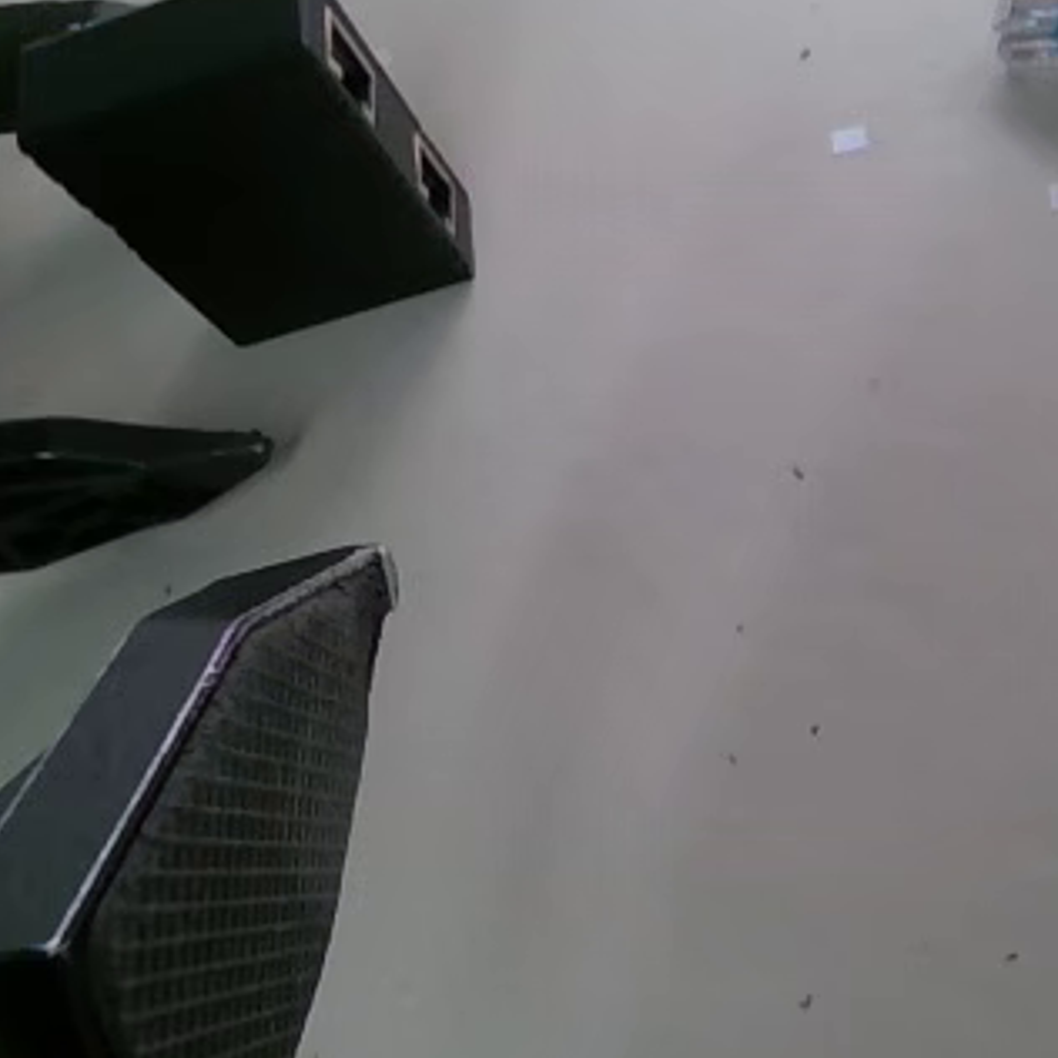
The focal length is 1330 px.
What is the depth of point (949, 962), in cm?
14.6
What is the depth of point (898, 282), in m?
0.190
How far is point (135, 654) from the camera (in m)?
0.076
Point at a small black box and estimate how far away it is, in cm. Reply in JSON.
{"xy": [225, 118], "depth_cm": 17.9}
